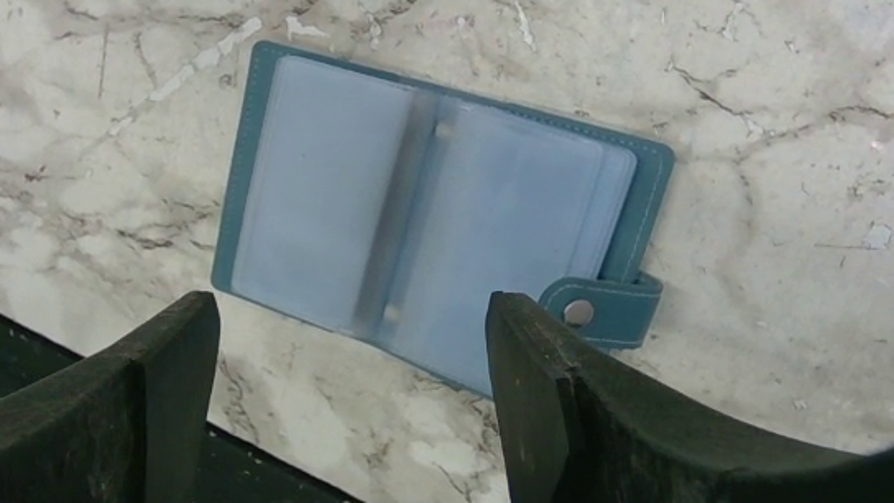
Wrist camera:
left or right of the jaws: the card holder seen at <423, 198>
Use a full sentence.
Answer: The side of the gripper that the card holder is on is the right.
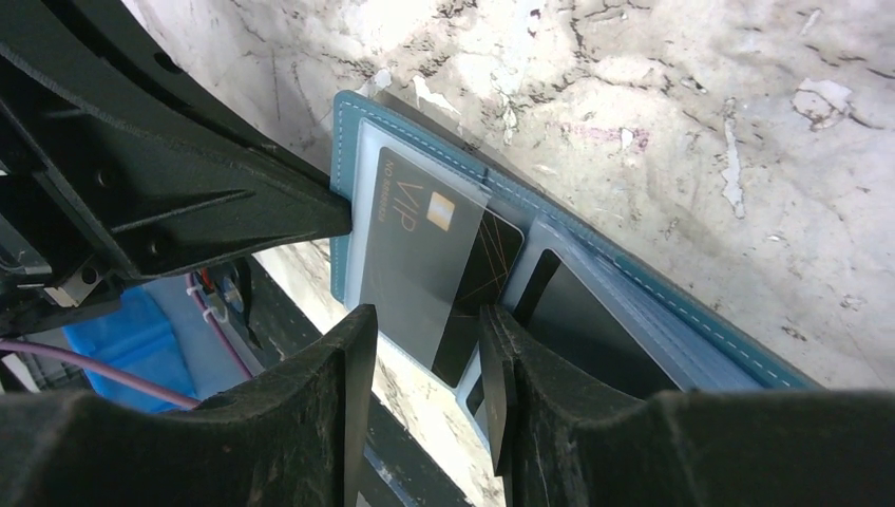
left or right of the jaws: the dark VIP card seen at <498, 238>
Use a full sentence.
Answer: The side of the gripper that the dark VIP card seen at <498, 238> is on is the right.
